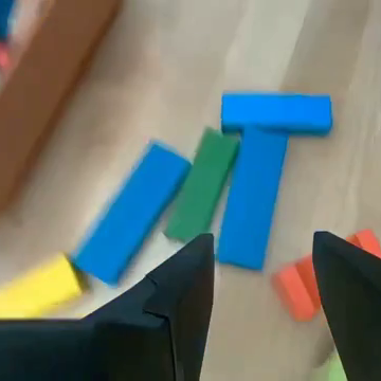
* **EE vertical move in image to aim at the yellow block located at x=15, y=291:** Down.
* **required lateral move for the green block located at x=202, y=182:** Left.
* **the green block located at x=202, y=182 along-axis offset from fingertips:** 11.3 cm.
* **hand lateral shift for the yellow block located at x=15, y=291:** Left 13.5 cm.
